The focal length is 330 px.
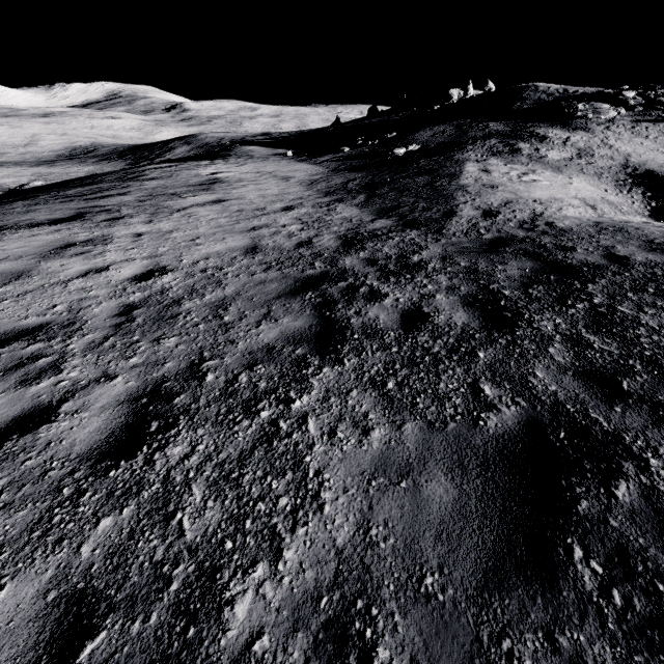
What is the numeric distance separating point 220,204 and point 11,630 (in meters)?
11.4

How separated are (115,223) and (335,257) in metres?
6.45

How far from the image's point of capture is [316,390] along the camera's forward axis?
10.4 feet

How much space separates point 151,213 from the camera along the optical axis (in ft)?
32.9

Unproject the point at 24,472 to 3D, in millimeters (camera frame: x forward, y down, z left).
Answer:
(2488, 1054, 2306)

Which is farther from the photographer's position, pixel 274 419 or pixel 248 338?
pixel 248 338

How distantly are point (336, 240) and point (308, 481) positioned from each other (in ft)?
20.5

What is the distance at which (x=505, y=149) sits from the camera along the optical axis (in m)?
17.7

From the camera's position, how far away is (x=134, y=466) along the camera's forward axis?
8.25ft

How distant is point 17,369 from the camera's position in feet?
11.9

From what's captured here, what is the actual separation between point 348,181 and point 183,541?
15.3 metres

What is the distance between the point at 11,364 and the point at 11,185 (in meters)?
58.3

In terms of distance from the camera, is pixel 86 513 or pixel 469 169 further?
pixel 469 169

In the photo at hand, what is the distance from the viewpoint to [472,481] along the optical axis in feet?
7.39

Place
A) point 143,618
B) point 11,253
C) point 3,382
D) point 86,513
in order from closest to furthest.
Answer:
1. point 143,618
2. point 86,513
3. point 3,382
4. point 11,253

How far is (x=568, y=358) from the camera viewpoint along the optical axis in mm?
3346

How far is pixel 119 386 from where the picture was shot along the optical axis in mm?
3359

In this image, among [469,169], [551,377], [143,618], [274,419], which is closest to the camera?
[143,618]

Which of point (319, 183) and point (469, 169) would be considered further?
point (319, 183)

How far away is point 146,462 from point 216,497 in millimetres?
702

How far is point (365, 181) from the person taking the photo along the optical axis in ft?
47.8

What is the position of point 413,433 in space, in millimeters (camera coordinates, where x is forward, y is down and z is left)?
(2658, 810, -652)

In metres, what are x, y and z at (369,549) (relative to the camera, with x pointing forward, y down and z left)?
(1.93, 1.27, -0.22)
